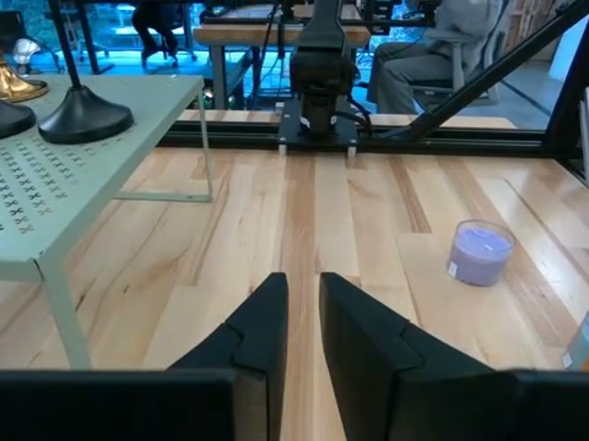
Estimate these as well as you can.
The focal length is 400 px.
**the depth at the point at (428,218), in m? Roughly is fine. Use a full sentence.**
The depth of the point at (428,218) is 0.48 m.

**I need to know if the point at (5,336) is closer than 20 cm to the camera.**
No.

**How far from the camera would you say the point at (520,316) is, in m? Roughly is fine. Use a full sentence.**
The camera is separated from the point at (520,316) by 0.35 m.

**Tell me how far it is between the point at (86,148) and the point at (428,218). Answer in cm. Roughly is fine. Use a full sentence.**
Measured point to point, the point at (86,148) and the point at (428,218) are 38 cm apart.

